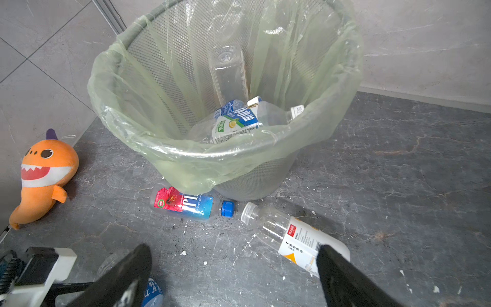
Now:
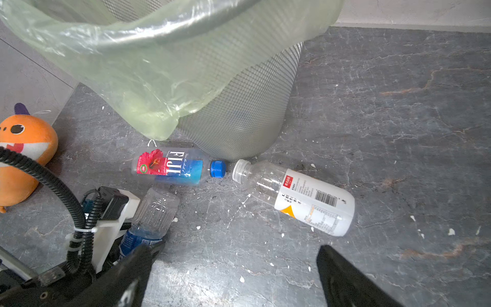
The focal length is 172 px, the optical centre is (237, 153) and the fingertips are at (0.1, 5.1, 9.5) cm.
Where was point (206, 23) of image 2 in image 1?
[251, 152]
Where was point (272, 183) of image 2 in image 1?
[276, 226]
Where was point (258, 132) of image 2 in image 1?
[267, 182]
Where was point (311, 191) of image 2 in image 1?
[312, 242]
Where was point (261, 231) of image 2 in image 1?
[264, 272]
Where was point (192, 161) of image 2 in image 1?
[205, 200]
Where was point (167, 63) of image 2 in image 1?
[219, 166]
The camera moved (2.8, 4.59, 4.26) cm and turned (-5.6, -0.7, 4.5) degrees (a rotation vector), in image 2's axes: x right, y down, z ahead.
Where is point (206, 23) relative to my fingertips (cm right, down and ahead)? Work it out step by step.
Match in image 1: (251, 152)
Lens distortion: small, but non-square pixels can throw off triangulation
Estimated depth ~ 8.5 cm
Right of the camera ~ -1.5 cm
Down from the camera ~ -6.0 cm
Offset = (right, down, depth) - fingertips = (-1.5, -6.0, 8.5) - (0.1, 5.1, 9.5) = (-1.6, -11.1, -1.0) cm
Between the fingers? no
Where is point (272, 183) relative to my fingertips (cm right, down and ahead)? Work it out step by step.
Match in image 1: (276, 226)
Lens distortion: small, but non-square pixels can throw off triangulation
Estimated depth ~ 26.8 cm
Right of the camera ~ 5.5 cm
Down from the camera ~ 4.3 cm
Offset = (right, down, depth) - fingertips = (5.5, 4.3, 26.8) - (0.1, 5.1, 9.5) = (5.4, -0.8, 17.3) cm
Between the fingers? no
